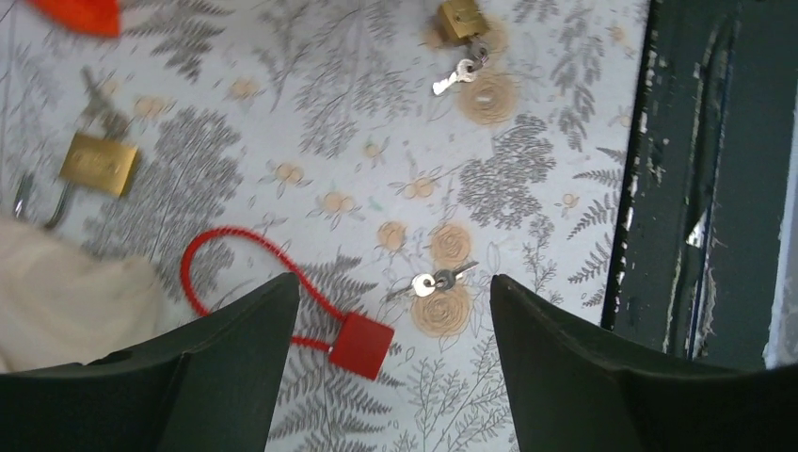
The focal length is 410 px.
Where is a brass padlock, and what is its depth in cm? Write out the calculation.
Position in the image: (101, 160)
Endpoints: (67, 154), (132, 173)
Span in the image = sqrt((132 - 67)**2 + (173 - 154)**2) = 68 px
Actual span ~ 3.8 cm
Depth = focal length * actual span / span in the image = 410 * 3.8 / 68 = 22.9 cm
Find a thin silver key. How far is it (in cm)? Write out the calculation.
Position in the image: (464, 74)
Endpoints: (433, 84), (475, 67)
Span in the image = sqrt((475 - 433)**2 + (84 - 67)**2) = 45 px
Actual span ~ 3.2 cm
Depth = focal length * actual span / span in the image = 410 * 3.2 / 45 = 29.2 cm
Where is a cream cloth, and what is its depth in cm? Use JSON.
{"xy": [81, 301], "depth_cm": 19.3}
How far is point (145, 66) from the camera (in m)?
0.25
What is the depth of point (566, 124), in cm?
28.3
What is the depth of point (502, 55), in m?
0.28
